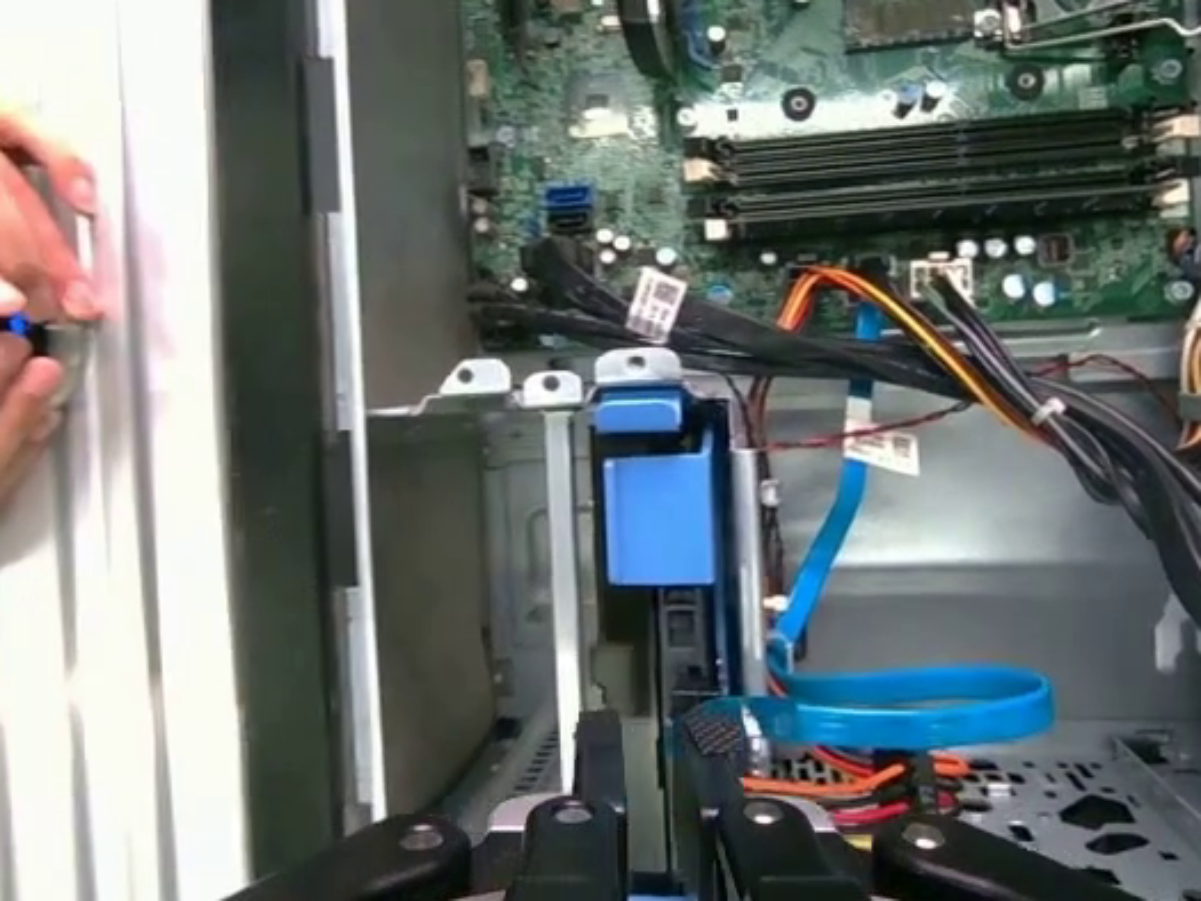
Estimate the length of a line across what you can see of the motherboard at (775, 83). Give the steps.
Physical size ~ 24.4 cm
Endpoints: (467, 83), (1190, 83)
Size in the image = 1190 - 467 = 723 px
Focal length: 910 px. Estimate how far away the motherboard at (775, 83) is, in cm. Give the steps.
Depth = focal length * physical size / size in the image = 910 * 24.4 / 723 = 30.7 cm
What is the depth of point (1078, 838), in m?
0.26
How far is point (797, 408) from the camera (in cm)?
33.0
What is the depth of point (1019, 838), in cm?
25.7
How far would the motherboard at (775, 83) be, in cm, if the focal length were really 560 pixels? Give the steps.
Depth = focal length * physical size / size in the image = 560 * 24.4 / 723 = 18.9 cm
